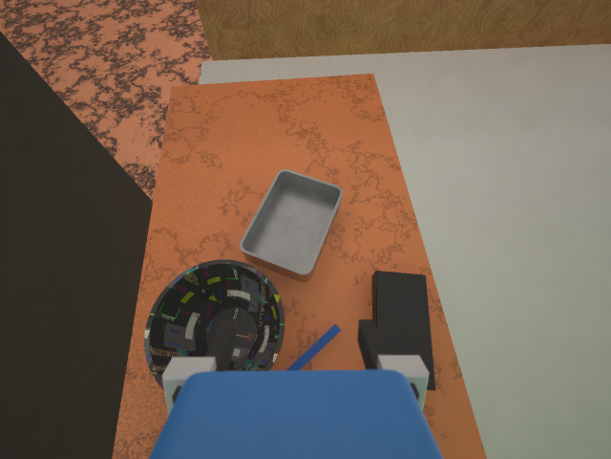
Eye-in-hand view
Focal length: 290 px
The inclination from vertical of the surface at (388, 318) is 90°.
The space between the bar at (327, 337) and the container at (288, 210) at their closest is 6.4 centimetres.
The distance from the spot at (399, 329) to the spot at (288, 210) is 21.6 centimetres.
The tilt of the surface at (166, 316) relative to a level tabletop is 76°.
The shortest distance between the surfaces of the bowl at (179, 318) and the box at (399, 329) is 10.8 centimetres.
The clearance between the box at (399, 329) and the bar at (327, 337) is 3.9 centimetres.
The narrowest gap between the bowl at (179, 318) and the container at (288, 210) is 2.9 centimetres.
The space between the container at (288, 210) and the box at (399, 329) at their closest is 7.4 centimetres.
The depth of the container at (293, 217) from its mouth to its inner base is 3.1 centimetres.
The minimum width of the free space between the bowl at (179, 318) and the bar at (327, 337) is 2.8 centimetres.
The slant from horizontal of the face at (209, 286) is 63°.
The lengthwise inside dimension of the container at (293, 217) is 13.2 centimetres.
